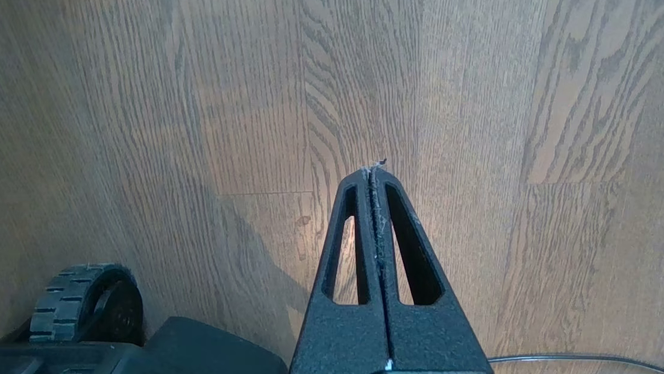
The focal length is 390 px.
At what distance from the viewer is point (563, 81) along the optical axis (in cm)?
40.8

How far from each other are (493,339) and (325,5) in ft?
1.629

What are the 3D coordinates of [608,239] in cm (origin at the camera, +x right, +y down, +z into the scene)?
(35.6, 6.7, 48.2)

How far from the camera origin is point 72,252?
52.5cm

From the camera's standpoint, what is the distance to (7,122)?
0.458m

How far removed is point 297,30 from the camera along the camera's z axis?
0.405m

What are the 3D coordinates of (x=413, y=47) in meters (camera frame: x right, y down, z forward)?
(0.085, -0.145, 0.403)

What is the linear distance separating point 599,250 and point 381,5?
41.2 cm

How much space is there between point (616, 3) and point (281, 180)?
15.63 inches

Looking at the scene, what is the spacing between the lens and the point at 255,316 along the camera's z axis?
0.552 metres

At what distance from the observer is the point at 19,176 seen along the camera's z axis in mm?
484

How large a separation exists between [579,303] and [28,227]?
758 millimetres

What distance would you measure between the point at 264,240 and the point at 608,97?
17.13 inches

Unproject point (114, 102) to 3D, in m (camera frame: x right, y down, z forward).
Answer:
(-0.248, -0.097, 0.444)

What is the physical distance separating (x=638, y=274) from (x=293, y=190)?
1.560 ft

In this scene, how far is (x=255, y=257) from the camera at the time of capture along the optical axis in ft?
1.690

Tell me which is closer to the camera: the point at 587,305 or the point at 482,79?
the point at 482,79

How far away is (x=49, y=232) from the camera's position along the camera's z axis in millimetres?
514

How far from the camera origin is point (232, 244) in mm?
509

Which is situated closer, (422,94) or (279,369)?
(422,94)

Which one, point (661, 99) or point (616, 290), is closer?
point (661, 99)
